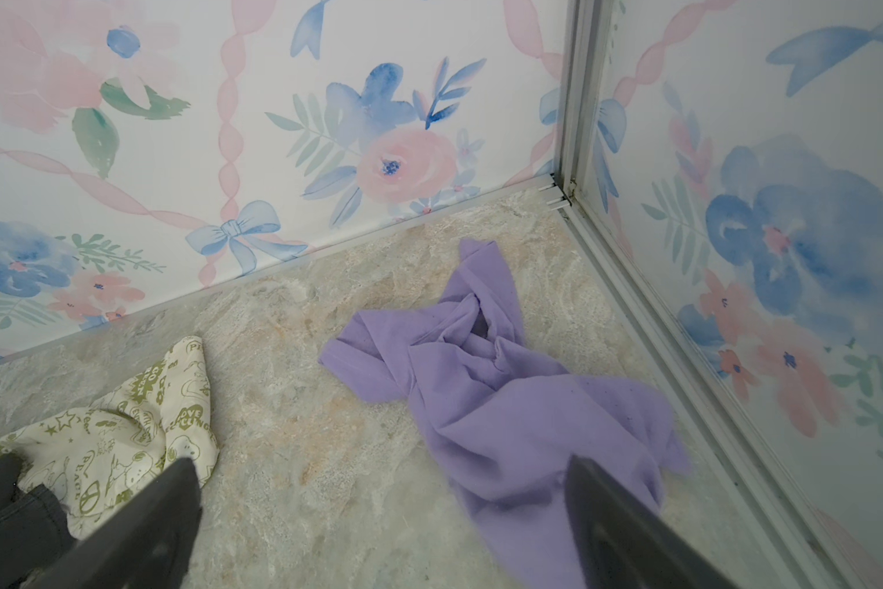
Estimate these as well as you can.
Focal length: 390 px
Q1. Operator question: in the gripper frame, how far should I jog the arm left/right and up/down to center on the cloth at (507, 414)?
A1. Right 4.2 inches; down 6.8 inches.

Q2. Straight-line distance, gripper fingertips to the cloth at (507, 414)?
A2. Approximately 10.5 inches.

